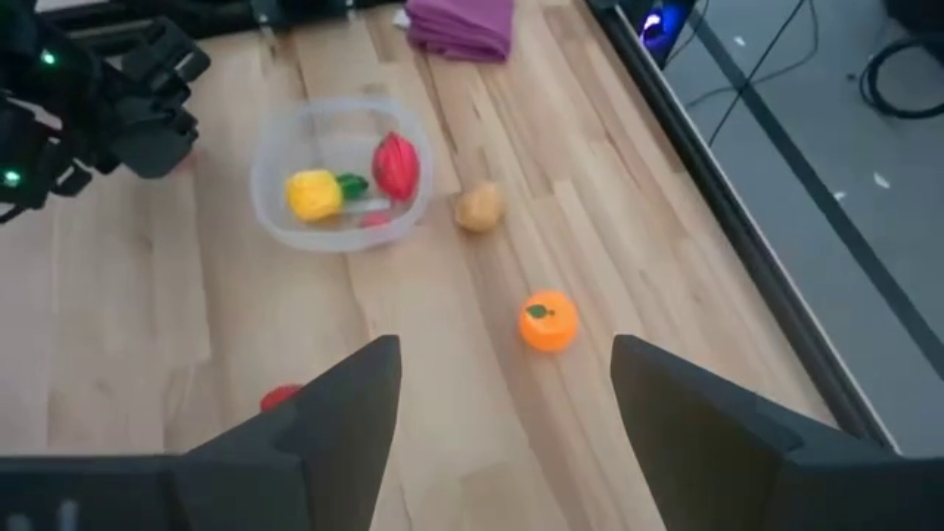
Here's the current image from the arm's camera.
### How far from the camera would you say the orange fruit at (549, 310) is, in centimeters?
around 41.8 cm

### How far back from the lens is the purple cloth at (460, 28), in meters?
around 0.577 m

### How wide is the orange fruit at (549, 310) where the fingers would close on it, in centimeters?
around 5.0 cm

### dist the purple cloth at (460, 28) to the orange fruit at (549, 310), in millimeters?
around 372 mm

